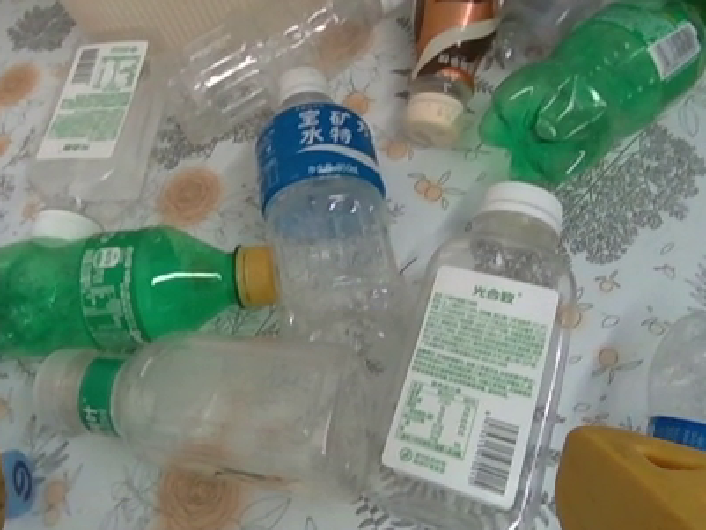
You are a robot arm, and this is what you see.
Prompt: How far away does the spot at (465,400) sit from the point where this was shot?
A: 160mm
B: 86mm
C: 46mm
D: 297mm
Response: D

Prompt: The spot at (662,58) is less than 550mm from camera, true?
A: Yes
B: No
Response: A

Prompt: Of the spot at (442,199) and the spot at (83,272), which is a longer way from the camera?
A: the spot at (83,272)
B: the spot at (442,199)
Response: B

Prompt: Taking the spot at (25,402) as the closer one, how much farther is the spot at (94,27)?
A: 68mm
B: 118mm
Response: A

Prompt: Tell me the distance from the camera to the spot at (171,78).
A: 2056mm
B: 406mm
C: 1197mm
D: 697mm
Response: B

